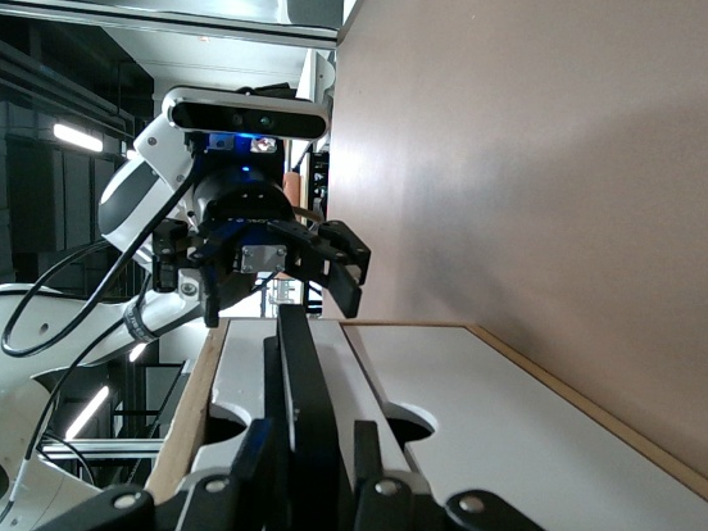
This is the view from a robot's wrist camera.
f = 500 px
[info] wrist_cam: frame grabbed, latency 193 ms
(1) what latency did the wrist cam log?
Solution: the wrist cam logged a latency of 193 ms.
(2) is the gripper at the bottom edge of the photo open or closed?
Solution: can't tell for sure
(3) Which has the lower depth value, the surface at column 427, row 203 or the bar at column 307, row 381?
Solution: the bar at column 307, row 381
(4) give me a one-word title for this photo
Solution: robotics
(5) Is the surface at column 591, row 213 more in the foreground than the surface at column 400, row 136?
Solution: yep
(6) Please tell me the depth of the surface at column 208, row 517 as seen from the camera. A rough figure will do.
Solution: 104 mm
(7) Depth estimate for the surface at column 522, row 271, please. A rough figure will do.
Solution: 336 mm
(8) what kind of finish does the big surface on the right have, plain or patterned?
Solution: plain, with soft shading
